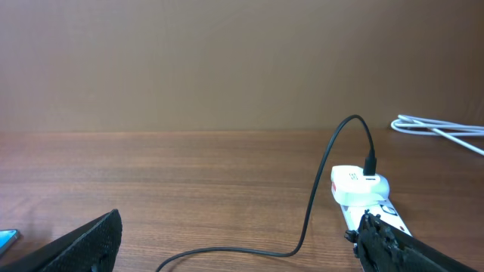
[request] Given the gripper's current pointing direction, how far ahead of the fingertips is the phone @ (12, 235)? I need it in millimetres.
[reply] About 174 millimetres
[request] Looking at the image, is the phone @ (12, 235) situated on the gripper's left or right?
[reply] Left
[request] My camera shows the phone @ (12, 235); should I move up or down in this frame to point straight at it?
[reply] Down
